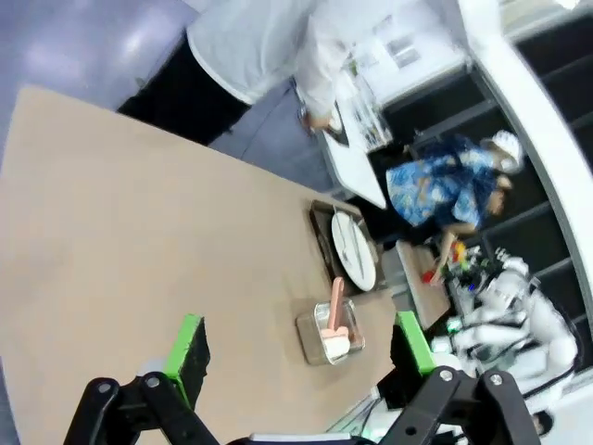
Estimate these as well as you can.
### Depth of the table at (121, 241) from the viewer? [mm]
approximately 408 mm

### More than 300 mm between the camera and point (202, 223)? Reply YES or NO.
YES

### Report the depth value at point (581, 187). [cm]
approximately 300.2 cm

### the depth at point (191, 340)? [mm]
approximately 123 mm

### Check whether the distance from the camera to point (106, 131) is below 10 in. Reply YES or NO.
NO

